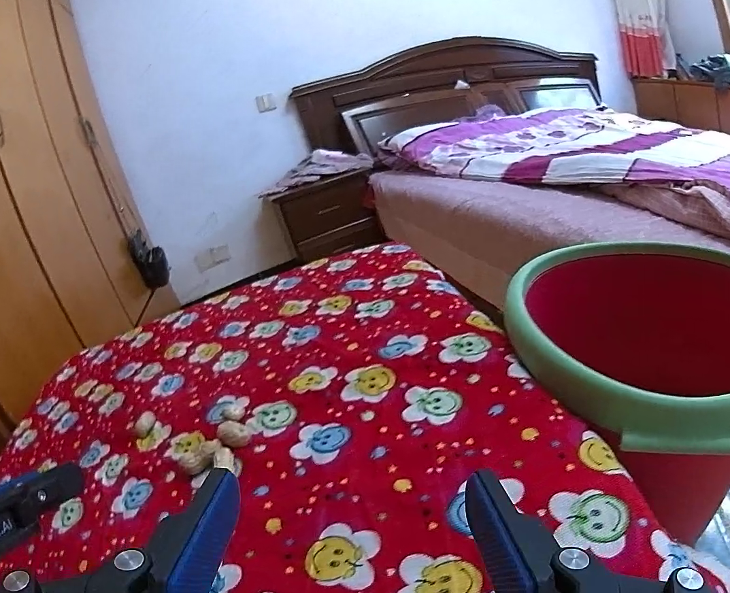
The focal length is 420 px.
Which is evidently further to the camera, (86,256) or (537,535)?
(86,256)

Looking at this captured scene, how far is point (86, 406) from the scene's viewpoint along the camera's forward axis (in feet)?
1.30

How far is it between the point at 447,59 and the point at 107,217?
6.191 ft

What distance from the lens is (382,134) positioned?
1995mm

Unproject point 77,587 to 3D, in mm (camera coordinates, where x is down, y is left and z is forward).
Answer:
(56, 59, 54)

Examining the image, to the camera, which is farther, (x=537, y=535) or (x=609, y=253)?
(x=609, y=253)

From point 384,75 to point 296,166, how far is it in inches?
26.73

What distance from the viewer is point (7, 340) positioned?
1.827ft

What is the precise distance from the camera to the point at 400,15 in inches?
77.20

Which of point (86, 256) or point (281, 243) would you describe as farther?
point (281, 243)

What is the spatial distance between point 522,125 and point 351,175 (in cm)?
87.9

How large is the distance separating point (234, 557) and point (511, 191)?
1.15 m

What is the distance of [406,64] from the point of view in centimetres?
202.3

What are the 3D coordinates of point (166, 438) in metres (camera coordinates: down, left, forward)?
(0.111, 0.163, 0.302)

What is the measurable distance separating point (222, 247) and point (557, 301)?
1941 mm

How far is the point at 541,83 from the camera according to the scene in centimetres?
225.9

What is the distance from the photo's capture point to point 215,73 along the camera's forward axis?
1786 millimetres

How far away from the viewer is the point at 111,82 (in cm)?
161.4

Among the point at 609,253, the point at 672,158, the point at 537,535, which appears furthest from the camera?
the point at 672,158

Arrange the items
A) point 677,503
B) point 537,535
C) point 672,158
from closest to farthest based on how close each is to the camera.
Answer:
point 537,535 → point 677,503 → point 672,158

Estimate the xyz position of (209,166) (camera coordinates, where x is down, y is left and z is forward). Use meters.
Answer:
(-0.667, 0.755, 1.919)

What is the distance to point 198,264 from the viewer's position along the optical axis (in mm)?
2044

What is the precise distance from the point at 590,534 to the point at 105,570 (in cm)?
17.8
